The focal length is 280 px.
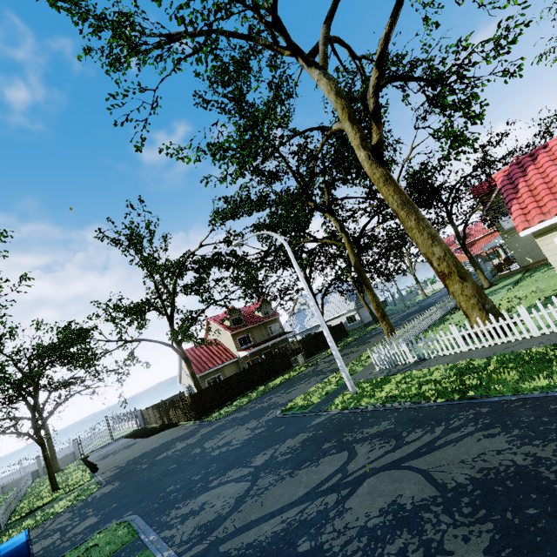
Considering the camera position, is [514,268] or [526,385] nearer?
[526,385]

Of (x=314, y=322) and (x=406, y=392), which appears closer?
(x=406, y=392)

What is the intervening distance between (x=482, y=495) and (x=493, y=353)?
20.8 ft

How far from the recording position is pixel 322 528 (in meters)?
5.16

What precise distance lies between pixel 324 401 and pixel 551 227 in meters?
12.3

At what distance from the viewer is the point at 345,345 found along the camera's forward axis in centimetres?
3117

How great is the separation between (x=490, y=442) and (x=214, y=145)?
706 inches

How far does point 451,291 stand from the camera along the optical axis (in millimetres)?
12367

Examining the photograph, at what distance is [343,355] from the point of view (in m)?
24.4

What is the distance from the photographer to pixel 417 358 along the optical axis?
41.0ft

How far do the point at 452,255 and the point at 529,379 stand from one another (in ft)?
21.5

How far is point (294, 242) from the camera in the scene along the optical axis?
25078 millimetres

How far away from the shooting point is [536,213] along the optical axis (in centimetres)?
1184

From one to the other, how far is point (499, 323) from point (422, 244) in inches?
170

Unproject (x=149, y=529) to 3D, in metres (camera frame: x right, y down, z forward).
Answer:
(-3.74, 7.27, 8.06)

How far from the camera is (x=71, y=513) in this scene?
42.3 ft

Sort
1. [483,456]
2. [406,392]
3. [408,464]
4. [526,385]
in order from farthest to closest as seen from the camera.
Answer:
1. [406,392]
2. [526,385]
3. [408,464]
4. [483,456]

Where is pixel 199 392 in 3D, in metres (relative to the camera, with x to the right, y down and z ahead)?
(-6.87, 9.91, 24.30)

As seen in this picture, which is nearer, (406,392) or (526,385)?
(526,385)

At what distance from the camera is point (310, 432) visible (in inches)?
395

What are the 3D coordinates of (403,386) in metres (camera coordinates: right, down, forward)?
(4.61, 4.00, 10.28)

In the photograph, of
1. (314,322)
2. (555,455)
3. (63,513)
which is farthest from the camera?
(314,322)

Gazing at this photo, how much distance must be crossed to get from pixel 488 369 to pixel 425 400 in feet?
6.89
